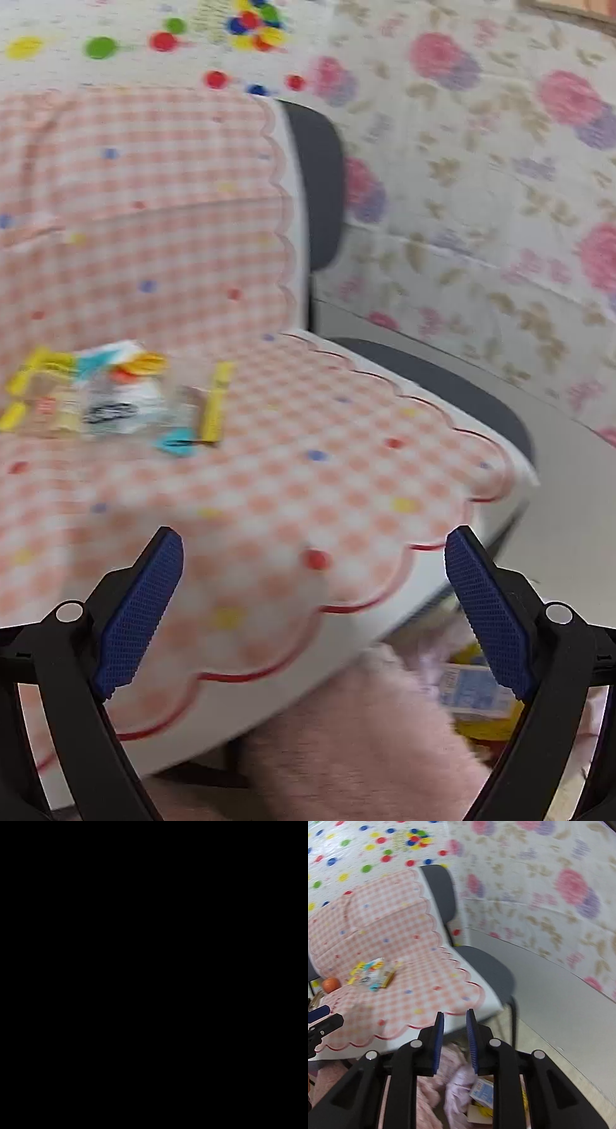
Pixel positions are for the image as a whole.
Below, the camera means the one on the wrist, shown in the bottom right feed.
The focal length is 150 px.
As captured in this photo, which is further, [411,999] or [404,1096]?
[411,999]

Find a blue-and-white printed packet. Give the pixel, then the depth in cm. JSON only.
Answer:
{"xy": [483, 1091], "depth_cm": 32.5}

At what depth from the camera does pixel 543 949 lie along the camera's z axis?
474 mm

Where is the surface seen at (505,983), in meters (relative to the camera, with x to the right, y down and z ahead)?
(0.096, 0.019, 0.314)

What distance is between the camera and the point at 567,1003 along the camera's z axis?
43.8 centimetres

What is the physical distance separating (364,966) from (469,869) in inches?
25.92

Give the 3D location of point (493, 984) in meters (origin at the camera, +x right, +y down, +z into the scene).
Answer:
(0.067, 0.021, 0.310)

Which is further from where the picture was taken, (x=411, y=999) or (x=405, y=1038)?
(x=411, y=999)

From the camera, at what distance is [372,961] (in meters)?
0.456

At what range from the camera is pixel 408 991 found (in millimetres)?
342

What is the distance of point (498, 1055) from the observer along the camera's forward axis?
0.067 m

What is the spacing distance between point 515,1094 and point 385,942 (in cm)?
56.4

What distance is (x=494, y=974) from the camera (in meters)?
0.339

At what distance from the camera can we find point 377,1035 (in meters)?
0.235

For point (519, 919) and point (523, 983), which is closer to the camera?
point (519, 919)

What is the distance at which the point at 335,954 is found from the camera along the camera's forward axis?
15.85 inches

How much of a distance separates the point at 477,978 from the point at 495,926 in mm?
417

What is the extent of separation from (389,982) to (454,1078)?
0.325m
